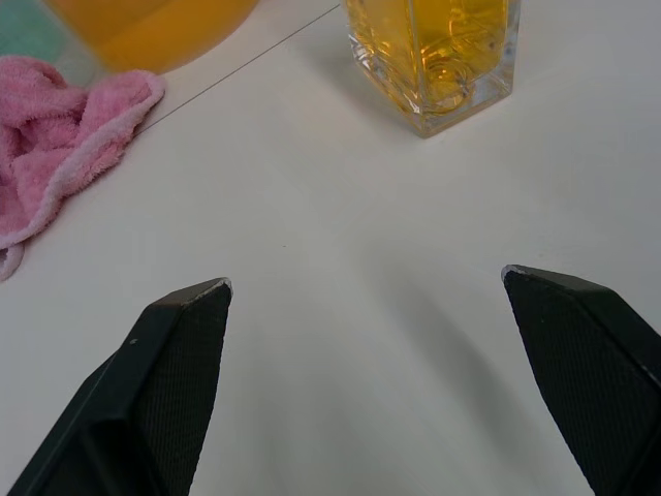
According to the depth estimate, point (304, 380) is 15 cm from the camera.
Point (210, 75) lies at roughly 31 cm from the camera.
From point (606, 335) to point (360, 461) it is 9 cm.
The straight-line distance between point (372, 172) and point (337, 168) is 2 cm.
